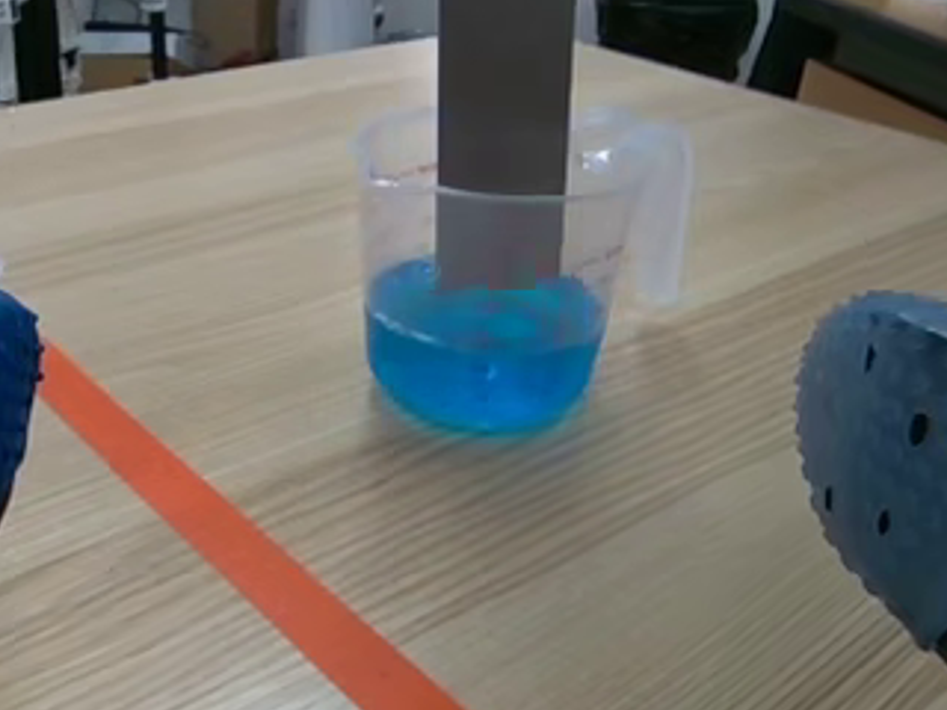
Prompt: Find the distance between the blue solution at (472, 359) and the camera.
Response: 356 mm

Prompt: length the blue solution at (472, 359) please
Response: 71 mm

